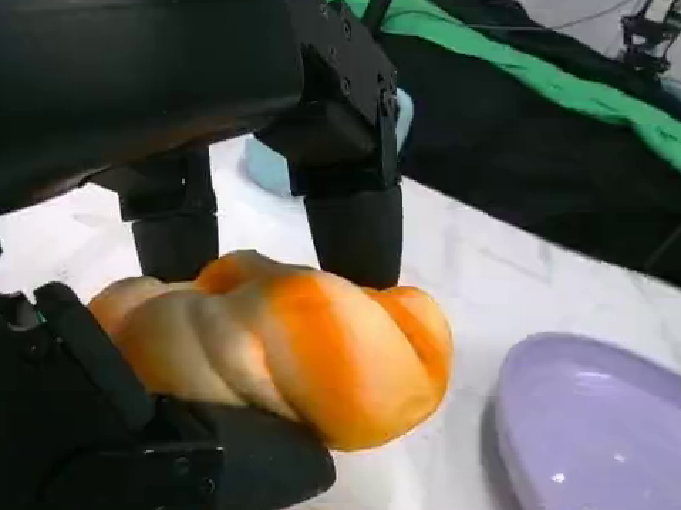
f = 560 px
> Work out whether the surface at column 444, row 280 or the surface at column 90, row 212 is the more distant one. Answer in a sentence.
Of the pair the surface at column 444, row 280 and the surface at column 90, row 212, the one farther out is the surface at column 444, row 280.
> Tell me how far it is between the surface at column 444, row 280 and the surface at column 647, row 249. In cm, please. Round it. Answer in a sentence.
Between the surface at column 444, row 280 and the surface at column 647, row 249, the distance is 44 cm.
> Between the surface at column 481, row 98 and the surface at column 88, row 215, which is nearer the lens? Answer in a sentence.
Measured from the camera, the closer of the surface at column 88, row 215 and the surface at column 481, row 98 is the surface at column 88, row 215.
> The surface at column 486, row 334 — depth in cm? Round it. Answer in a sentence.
From the lens, the surface at column 486, row 334 is about 35 cm away.
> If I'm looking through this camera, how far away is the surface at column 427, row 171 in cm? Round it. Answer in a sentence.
In camera coordinates, the surface at column 427, row 171 has a depth of 68 cm.
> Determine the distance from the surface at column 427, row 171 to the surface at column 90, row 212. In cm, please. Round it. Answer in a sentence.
From the surface at column 427, row 171 to the surface at column 90, row 212 it is 46 cm.
